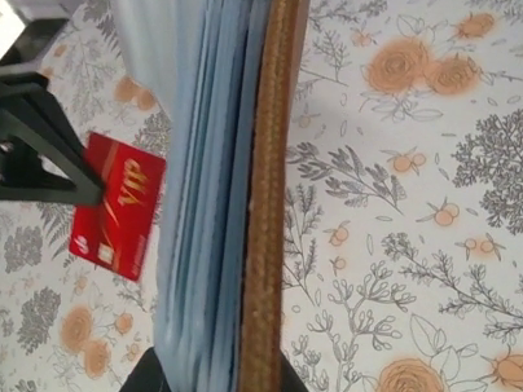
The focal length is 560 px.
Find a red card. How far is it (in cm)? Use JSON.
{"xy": [109, 236], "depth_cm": 33.7}
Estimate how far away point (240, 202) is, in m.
0.08
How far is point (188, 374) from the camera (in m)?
0.07
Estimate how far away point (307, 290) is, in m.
0.37
